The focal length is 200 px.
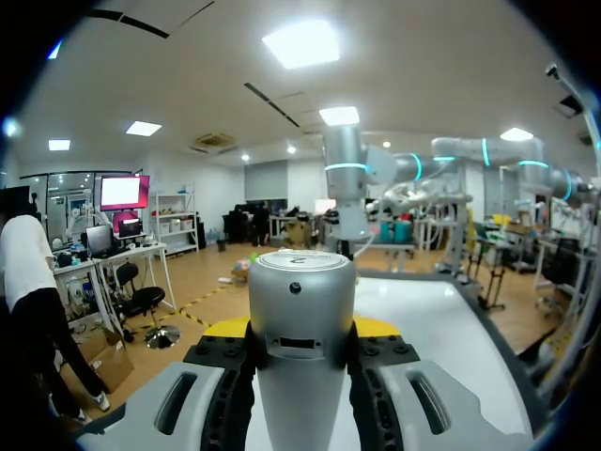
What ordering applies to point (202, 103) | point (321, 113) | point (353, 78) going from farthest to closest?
point (321, 113)
point (202, 103)
point (353, 78)

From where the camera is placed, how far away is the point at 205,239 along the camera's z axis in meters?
4.943

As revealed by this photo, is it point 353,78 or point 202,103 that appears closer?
point 353,78

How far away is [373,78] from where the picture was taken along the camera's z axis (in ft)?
5.879

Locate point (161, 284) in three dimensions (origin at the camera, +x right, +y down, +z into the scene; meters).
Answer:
(-2.146, 0.772, 2.343)

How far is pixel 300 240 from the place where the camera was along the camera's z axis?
3.964 meters

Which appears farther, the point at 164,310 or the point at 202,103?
the point at 202,103

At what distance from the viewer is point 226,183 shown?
5.474 metres

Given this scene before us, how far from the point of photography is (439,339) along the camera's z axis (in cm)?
32.5

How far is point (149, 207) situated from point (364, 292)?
4930 mm

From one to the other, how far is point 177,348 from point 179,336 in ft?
0.544

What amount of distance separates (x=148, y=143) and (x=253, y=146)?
8.378ft

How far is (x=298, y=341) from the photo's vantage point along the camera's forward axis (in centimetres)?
7.3

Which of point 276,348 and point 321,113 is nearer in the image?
point 276,348

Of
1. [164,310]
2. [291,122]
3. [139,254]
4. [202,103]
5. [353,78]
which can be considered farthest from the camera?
[291,122]

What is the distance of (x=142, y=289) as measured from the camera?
3.969ft

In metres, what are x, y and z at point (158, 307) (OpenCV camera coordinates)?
(-1.688, 0.862, 1.703)

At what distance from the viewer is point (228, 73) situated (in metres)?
1.609

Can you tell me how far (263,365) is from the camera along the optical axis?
0.078 m

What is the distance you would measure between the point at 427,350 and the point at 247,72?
2648 mm

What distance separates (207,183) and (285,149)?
2.340 meters

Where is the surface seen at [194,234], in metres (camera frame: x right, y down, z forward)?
(-2.860, 0.047, 4.593)

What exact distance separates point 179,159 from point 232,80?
332.6cm
